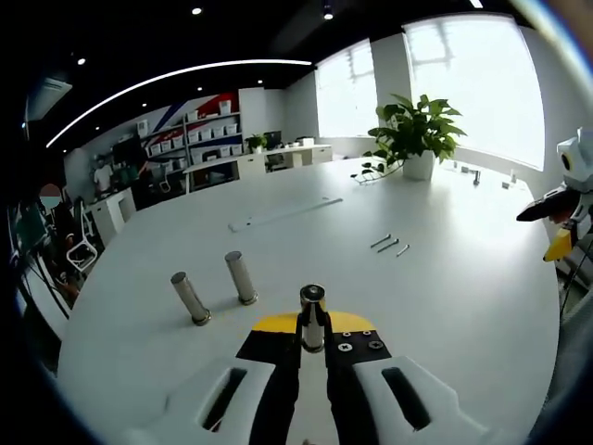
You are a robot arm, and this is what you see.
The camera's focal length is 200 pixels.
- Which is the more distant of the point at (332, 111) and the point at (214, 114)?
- The point at (214, 114).
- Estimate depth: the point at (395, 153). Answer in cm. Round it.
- 64 cm.
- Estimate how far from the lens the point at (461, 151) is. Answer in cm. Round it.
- 168 cm.
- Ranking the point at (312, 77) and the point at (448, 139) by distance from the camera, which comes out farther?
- The point at (312, 77).
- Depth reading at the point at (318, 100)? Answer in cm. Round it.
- 385 cm.
